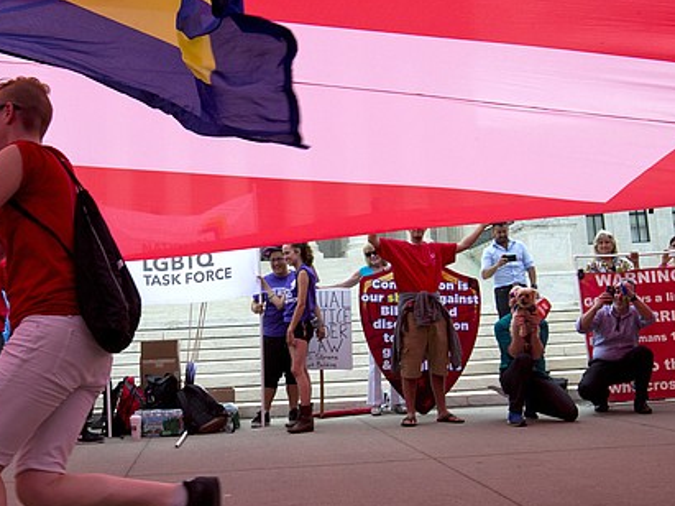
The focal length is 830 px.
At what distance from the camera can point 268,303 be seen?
8250 millimetres

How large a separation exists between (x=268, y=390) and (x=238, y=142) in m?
4.01

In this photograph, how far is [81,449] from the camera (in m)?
6.96

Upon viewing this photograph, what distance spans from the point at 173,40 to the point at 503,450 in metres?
3.84

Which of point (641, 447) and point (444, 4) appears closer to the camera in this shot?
point (444, 4)

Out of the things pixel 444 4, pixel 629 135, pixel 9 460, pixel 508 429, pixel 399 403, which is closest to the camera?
pixel 9 460

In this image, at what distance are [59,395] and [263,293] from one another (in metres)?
6.23

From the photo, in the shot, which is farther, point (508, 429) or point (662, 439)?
point (508, 429)

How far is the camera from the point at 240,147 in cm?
493

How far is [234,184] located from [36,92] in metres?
2.93

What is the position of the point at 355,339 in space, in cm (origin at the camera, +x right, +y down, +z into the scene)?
(31, 156, 1518)

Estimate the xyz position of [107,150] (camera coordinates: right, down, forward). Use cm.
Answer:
(-141, -63, 497)

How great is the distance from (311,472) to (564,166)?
2.45 m

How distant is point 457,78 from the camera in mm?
4652

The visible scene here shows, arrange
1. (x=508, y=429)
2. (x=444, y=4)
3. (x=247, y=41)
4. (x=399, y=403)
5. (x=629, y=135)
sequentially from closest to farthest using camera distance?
(x=247, y=41), (x=444, y=4), (x=629, y=135), (x=508, y=429), (x=399, y=403)

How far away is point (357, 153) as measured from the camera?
509 centimetres

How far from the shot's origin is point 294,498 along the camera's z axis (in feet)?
13.9

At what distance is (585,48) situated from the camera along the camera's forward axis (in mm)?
4512

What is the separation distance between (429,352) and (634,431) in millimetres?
1912

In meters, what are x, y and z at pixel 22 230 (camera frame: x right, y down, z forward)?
(-0.86, -0.06, 2.20)

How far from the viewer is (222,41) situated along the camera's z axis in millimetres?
2860

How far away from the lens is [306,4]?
4.12 metres

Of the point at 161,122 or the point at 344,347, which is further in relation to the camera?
the point at 344,347
